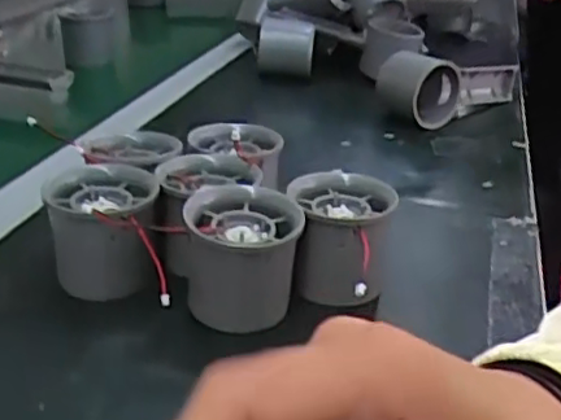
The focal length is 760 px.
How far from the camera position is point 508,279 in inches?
16.52

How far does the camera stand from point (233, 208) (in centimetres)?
37.8

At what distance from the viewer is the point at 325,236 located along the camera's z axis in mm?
370

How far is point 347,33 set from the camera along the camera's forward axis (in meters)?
0.770

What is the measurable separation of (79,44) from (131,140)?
1.362ft

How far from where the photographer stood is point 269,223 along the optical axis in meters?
0.367

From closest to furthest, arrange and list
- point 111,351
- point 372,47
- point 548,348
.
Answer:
point 548,348, point 111,351, point 372,47

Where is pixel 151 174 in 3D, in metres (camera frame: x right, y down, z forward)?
(-0.067, -0.018, 0.393)

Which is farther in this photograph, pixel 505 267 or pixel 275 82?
pixel 275 82

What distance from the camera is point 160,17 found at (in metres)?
1.087

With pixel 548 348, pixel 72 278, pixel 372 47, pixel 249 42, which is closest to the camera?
pixel 548 348

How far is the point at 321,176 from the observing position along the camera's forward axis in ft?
1.326

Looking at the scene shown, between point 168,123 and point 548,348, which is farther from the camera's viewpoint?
point 168,123

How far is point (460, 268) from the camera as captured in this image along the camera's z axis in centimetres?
49.0

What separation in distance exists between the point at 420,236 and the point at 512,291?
88 millimetres

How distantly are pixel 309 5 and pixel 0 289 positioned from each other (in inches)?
19.42

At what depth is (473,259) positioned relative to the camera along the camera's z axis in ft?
1.590

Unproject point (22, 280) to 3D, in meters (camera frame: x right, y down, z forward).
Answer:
(-0.132, 0.036, 0.393)

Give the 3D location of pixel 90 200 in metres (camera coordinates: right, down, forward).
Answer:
(-0.098, -0.005, 0.393)

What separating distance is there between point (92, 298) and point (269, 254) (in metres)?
0.098

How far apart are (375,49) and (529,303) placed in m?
0.398

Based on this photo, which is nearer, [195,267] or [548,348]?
[548,348]

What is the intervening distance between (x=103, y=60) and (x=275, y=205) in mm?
545
